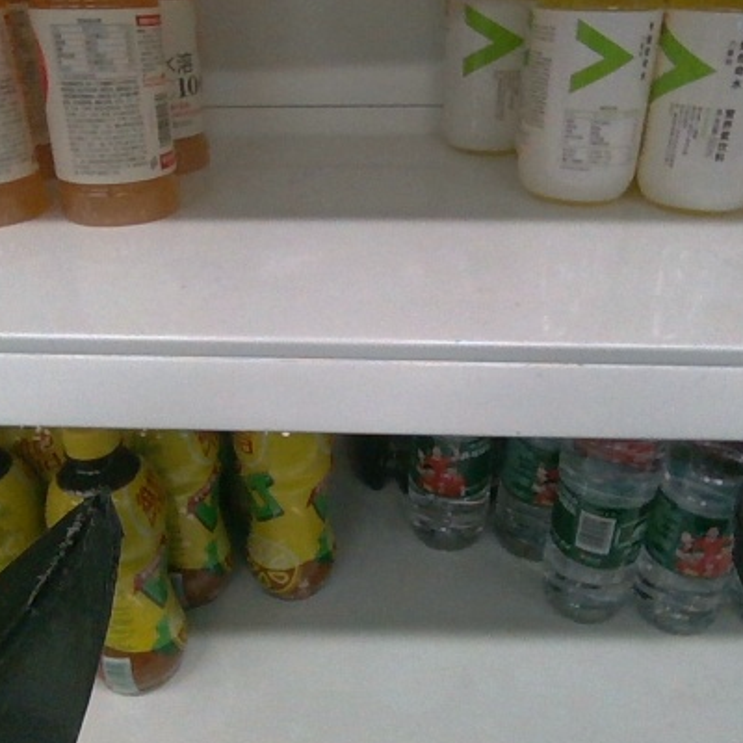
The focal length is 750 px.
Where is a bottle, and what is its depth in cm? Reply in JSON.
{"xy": [599, 15], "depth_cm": 36.4}
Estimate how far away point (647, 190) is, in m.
0.41
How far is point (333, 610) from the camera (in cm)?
55.4
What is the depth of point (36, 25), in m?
0.35
